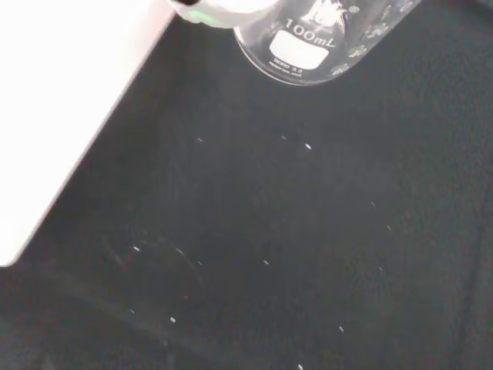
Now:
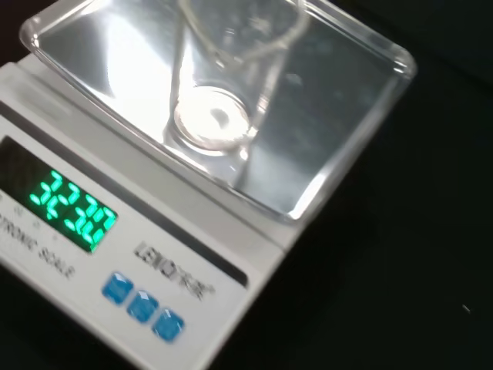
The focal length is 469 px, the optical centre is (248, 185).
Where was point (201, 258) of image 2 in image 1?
out of view
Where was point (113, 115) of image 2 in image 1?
out of view
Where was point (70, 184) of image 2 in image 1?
out of view
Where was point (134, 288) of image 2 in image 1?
out of view
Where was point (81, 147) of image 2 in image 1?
out of view
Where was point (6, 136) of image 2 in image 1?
out of view
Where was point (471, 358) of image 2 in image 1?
[312, 189]
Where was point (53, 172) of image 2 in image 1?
out of view
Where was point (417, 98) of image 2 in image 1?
out of view
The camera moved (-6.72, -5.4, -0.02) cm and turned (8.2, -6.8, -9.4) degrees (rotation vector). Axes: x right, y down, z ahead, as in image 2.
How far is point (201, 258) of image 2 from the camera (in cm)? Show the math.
In image 1: out of view, so can't triangulate
Estimated depth ≈ 24.5 cm
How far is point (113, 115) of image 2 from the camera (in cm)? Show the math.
In image 1: out of view, so can't triangulate
Estimated depth ≈ 24.9 cm
